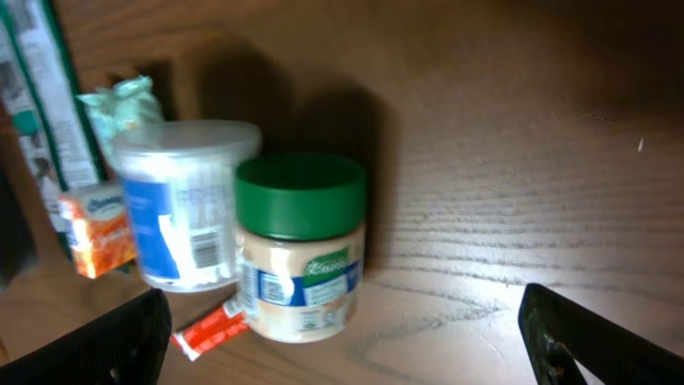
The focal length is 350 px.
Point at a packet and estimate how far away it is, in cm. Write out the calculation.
Position in the image: (91, 204)
Opposite edges: (88, 187), (107, 271)
Span in pixels = √((107 − 88)² + (271 − 187)²) = 86 px
Physical span ≈ 7.5 cm
Distance = focal length × physical span / span in pixels = 350 × 7.5 / 86 = 30.5 cm
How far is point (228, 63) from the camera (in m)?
0.22
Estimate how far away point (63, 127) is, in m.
0.32
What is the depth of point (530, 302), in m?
0.09
